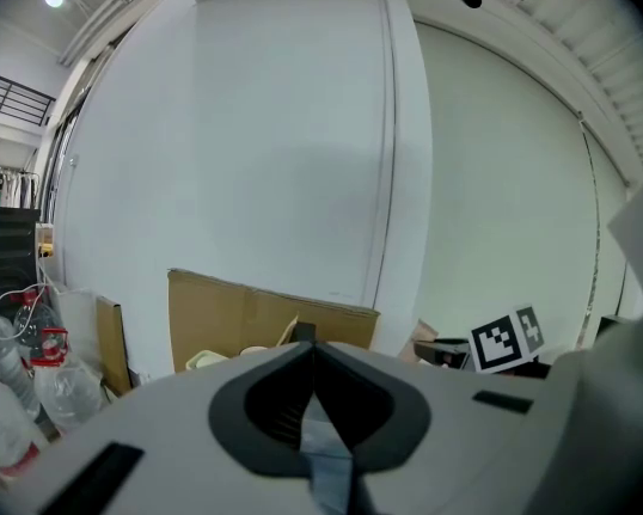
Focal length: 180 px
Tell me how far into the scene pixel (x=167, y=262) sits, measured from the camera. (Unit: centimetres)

46.7

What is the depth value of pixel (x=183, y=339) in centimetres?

44.4

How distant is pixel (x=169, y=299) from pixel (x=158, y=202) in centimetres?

32.9

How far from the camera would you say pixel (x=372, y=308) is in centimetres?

42.4

